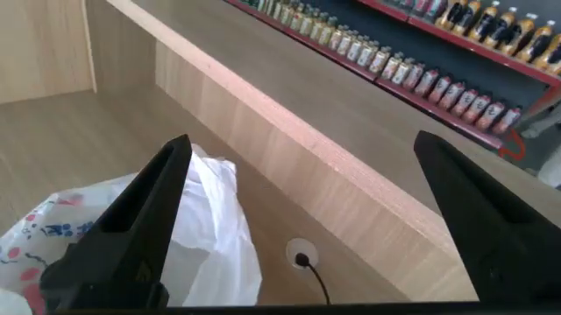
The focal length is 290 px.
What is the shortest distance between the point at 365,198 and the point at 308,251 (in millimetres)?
133

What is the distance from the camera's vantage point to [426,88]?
172.7 cm

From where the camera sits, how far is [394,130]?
0.307 m

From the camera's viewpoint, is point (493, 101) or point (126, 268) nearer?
point (126, 268)

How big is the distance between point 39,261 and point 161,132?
1.012ft

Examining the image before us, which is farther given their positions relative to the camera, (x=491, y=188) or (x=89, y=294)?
(x=491, y=188)

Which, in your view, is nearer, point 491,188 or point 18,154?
point 491,188

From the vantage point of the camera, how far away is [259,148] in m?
0.580

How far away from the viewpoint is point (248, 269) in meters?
0.341

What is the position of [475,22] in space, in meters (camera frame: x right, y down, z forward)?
(1.037, -0.717, 1.514)

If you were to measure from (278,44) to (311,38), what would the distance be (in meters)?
1.427

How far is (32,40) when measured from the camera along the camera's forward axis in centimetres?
52.4

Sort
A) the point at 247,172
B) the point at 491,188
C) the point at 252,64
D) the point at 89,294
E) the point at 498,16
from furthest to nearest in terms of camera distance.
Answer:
1. the point at 498,16
2. the point at 247,172
3. the point at 252,64
4. the point at 491,188
5. the point at 89,294

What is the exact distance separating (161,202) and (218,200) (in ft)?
0.912

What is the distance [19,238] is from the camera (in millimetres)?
330

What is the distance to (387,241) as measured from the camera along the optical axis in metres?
0.454

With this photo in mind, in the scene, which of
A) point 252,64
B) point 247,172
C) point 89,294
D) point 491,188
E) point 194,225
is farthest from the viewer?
point 247,172

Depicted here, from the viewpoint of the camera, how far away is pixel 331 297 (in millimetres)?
436

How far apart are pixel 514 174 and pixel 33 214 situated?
1.815 feet

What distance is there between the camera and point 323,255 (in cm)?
48.7

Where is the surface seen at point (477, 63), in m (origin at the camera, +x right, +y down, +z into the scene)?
(1.252, -0.596, 1.812)

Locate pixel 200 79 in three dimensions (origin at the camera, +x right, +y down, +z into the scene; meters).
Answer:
(-0.172, -0.169, 0.620)

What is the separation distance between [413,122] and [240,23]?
30.0 cm
